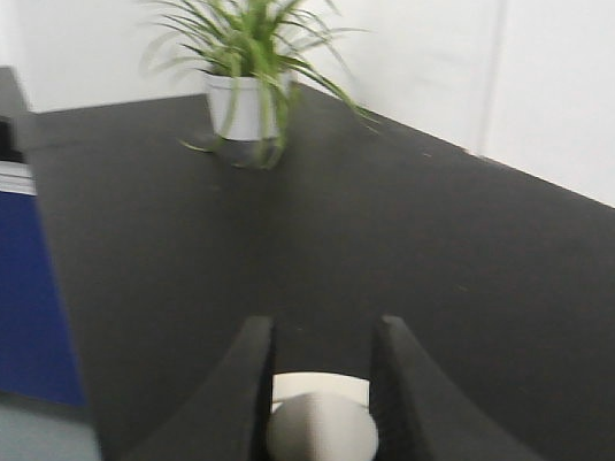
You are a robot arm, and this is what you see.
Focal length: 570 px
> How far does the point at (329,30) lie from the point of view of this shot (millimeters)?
1373 mm.
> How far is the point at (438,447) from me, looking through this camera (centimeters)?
7.5 cm.
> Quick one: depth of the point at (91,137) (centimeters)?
116.8 cm.
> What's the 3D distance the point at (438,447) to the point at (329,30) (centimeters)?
139.7 cm.
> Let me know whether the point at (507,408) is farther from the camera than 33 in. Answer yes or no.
No.
